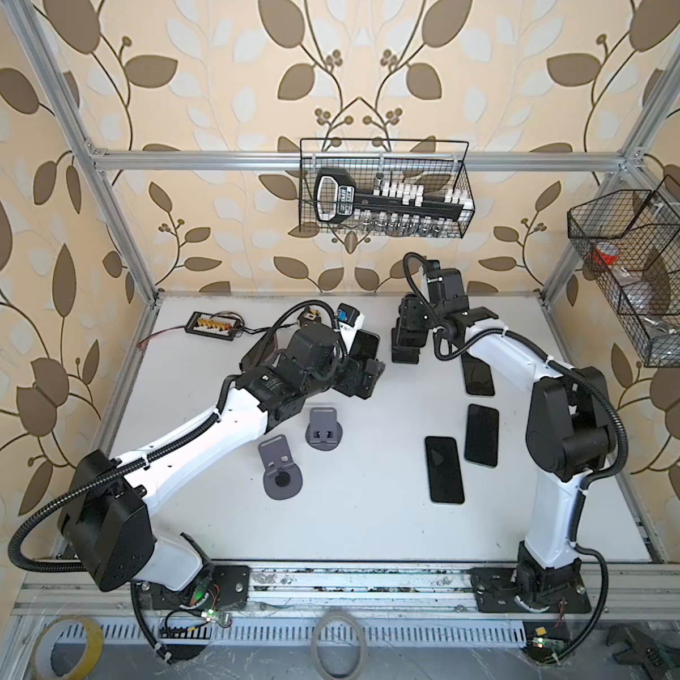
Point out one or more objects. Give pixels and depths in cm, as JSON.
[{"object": "dark round stand", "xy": [282, 478], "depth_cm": 87.6}, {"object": "black phone", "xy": [446, 484], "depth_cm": 86.9}, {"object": "grey round stand", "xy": [323, 432], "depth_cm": 90.2}, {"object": "black phone tilted right", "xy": [481, 433], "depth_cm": 93.1}, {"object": "black power adapter board", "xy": [224, 324], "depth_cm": 113.5}, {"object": "black phone rear upright", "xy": [401, 323], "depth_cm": 92.1}]
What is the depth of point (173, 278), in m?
1.226
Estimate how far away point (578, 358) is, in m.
1.146
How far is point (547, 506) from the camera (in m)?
0.600
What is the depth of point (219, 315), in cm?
115.1
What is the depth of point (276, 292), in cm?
125.7
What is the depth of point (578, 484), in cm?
56.2
